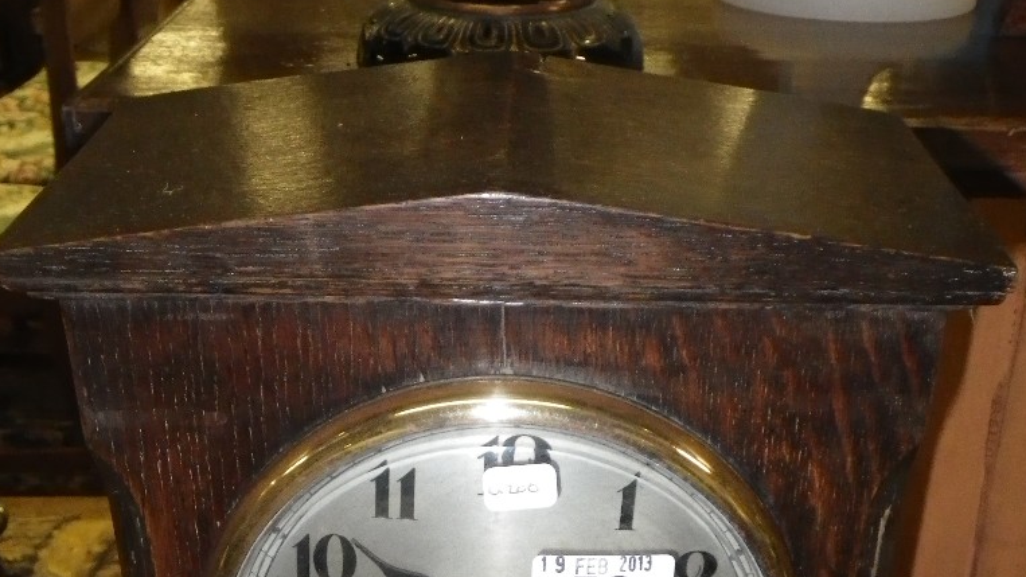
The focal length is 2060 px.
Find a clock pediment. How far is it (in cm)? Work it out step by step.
Position in the image: (500, 193)
Opposite edges: (49, 193), (967, 207)
Apparent span = √((967 - 49)² + (207 - 193)²) = 918 px
Physical span ≈ 24.4 cm
Distance from the camera = focal length · physical span / apparent span = 2060 · 24.4 / 918 = 54.8 cm
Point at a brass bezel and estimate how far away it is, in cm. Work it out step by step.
Position in the image: (521, 414)
Opposite edges: (225, 527), (790, 565)
Apparent span = √((790 - 225)² + (565 - 527)²) = 566 px
Physical span ≈ 15.7 cm
Distance from the camera = focal length · physical span / apparent span = 2060 · 15.7 / 566 = 57.1 cm
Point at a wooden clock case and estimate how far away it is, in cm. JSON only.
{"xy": [553, 285], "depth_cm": 54.4}
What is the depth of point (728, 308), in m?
0.556
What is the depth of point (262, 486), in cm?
57.7
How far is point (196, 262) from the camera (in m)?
0.538
